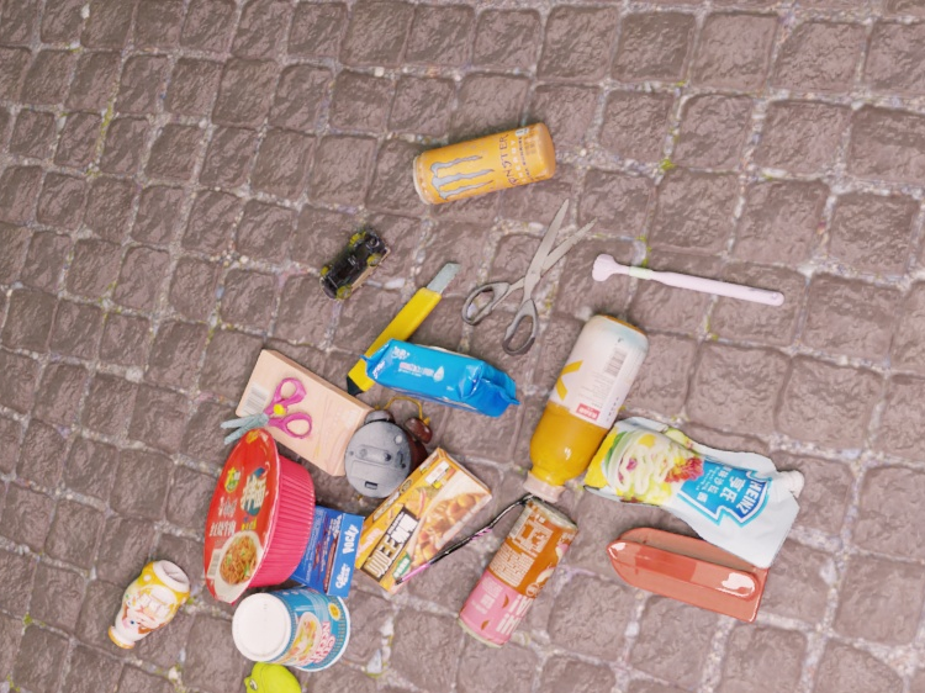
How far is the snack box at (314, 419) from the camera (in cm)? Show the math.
Opposite edges: (248, 379), (350, 440)
Real size across the view ~ 13.4 cm
Size in the image = sqrt((350 - 248)**2 + (440 - 379)**2) = 119 px
Focal length ~ 1130 px
Depth = focal length * real size / size in the image = 1130 * 13.4 / 119 = 127.2 cm
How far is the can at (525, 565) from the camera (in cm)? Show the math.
Opposite edges: (557, 510), (476, 638)
Real size across the view ~ 15.2 cm
Size in the image = sqrt((557 - 476)**2 + (638 - 510)**2) = 151 px
Depth = focal length * real size / size in the image = 1130 * 15.2 / 151 = 113.7 cm
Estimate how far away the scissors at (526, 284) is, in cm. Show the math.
Opposite edges: (566, 199), (472, 326)
Real size across the view ~ 16.7 cm
Size in the image = sqrt((566 - 472)**2 + (326 - 199)**2) = 158 px
Depth = focal length * real size / size in the image = 1130 * 16.7 / 158 = 119.4 cm
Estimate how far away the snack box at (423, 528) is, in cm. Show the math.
Opposite edges: (363, 572), (467, 469)
Real size across the view ~ 15.2 cm
Size in the image = sqrt((467 - 363)**2 + (572 - 469)**2) = 146 px
Depth = focal length * real size / size in the image = 1130 * 15.2 / 146 = 117.6 cm
